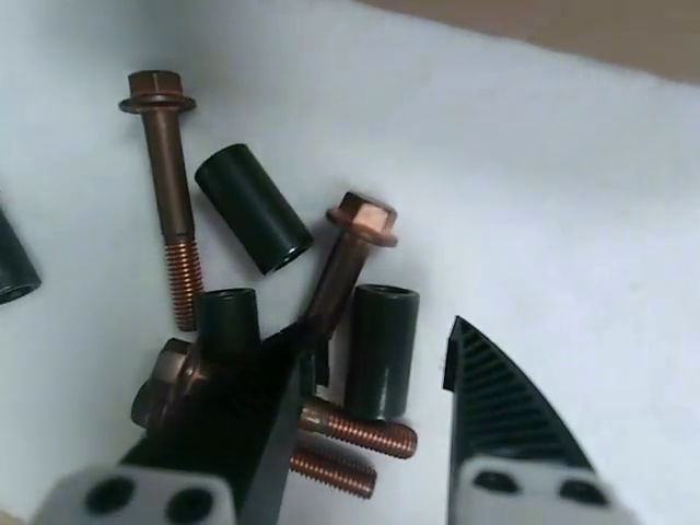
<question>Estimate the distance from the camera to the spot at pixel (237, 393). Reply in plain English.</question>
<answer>Close to 10.2 centimetres.</answer>
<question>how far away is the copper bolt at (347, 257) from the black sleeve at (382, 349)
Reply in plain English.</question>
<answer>They're about 2.6 centimetres apart.</answer>
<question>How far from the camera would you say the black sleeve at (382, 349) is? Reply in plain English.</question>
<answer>About 12.8 centimetres from the camera.</answer>
